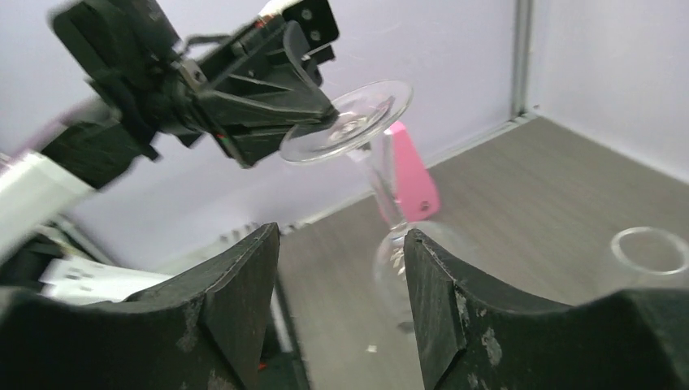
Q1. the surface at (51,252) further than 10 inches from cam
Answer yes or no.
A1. yes

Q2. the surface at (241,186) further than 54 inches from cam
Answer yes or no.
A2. no

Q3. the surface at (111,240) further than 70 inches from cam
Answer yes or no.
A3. no

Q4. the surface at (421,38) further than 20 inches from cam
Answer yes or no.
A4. yes

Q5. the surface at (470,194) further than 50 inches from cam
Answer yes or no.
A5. no

